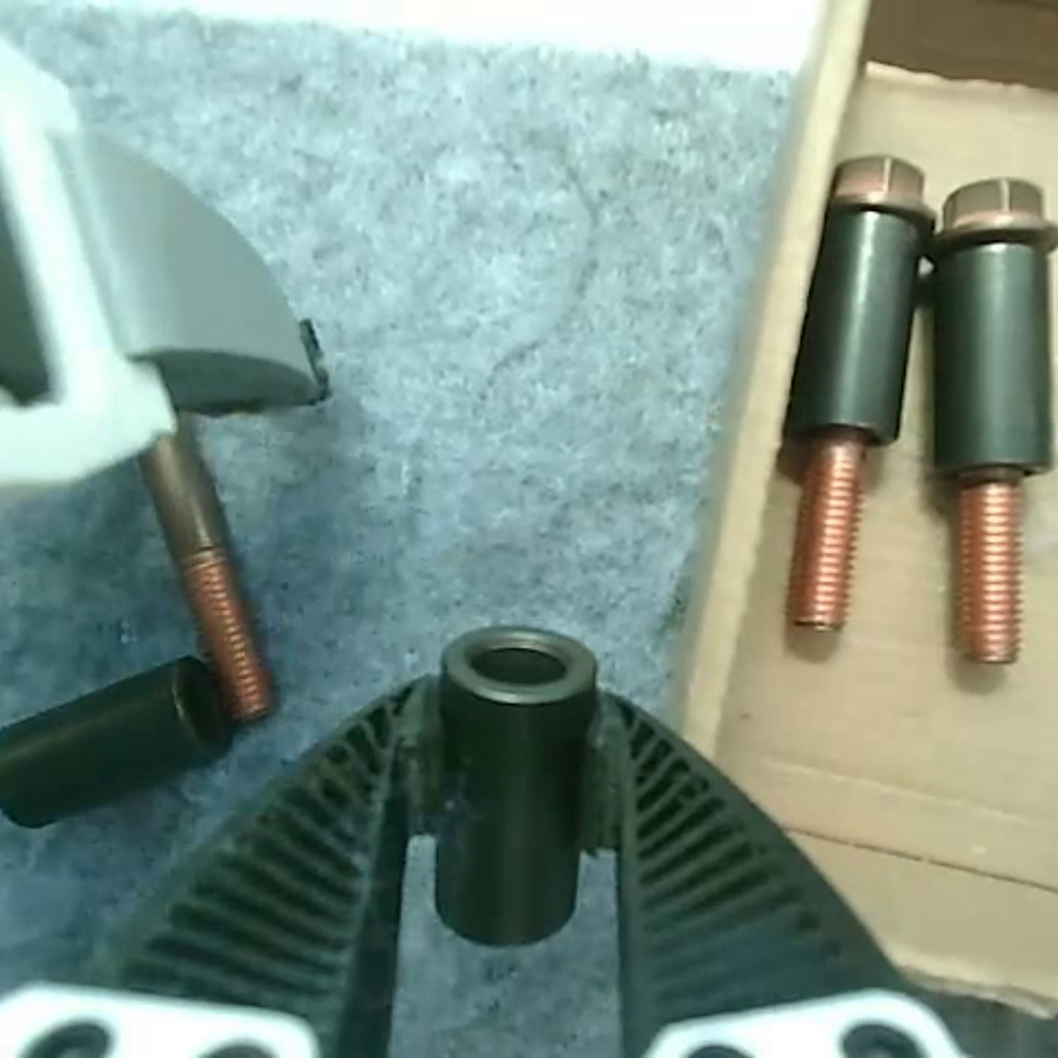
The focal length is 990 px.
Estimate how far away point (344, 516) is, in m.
0.175
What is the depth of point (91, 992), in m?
0.073
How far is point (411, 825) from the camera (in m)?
0.113
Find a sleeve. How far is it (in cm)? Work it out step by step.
Position in the image: (512, 781)
Edge pixels: (491, 943), (522, 629)
Apparent span = sqrt((522 - 491)^2 + (943 - 629)^2) = 316 px
True span ≈ 3.9 cm
Distance from the camera = focal length * true span / apparent span = 990 * 3.9 / 316 = 12.2 cm
